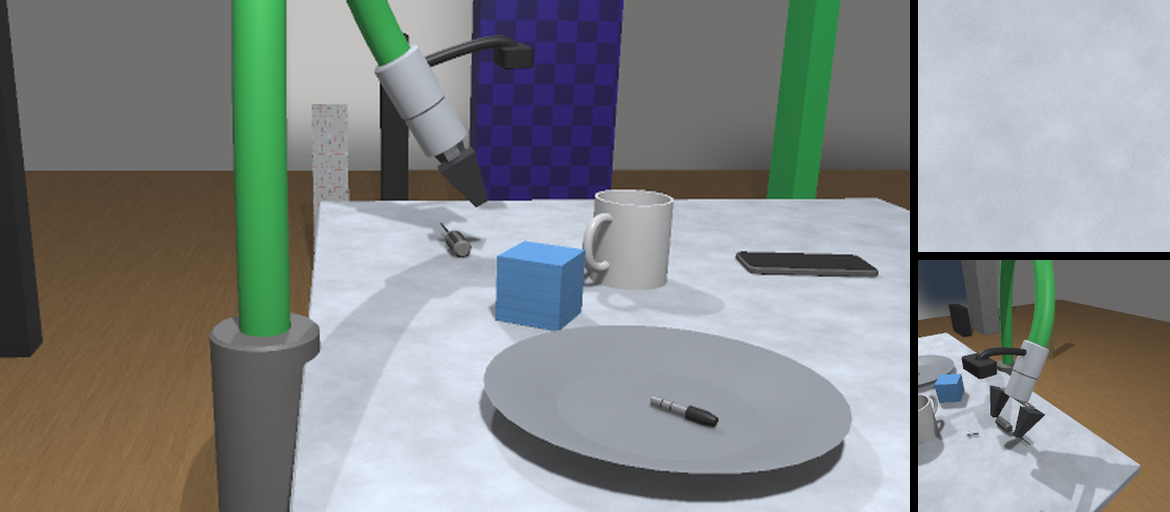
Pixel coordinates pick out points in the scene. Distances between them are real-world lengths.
Compute the norm of the vector from point <1155, 13> to point <1165, 188>. No need to be exact. 8 centimeters
How far is point <1076, 149> from me, looking through this camera? No need to be exact. 21 centimeters
how far apart point <941, 218> and point <1076, 149>
No need to be exact. 7 centimeters
please estimate depth for point <941, 218>
No need to be exact. 22 centimeters
Please tell me the depth of point <1155, 13> as seen from the camera. No need to be exact. 21 centimeters
what is distance of point <957, 214> to the camera
No need to be exact. 21 centimeters
How far into the scene is point <1077, 184>, counting from the camera? No need to be exact. 21 centimeters
what depth is point <1063, 171> at
No need to be exact. 21 centimeters
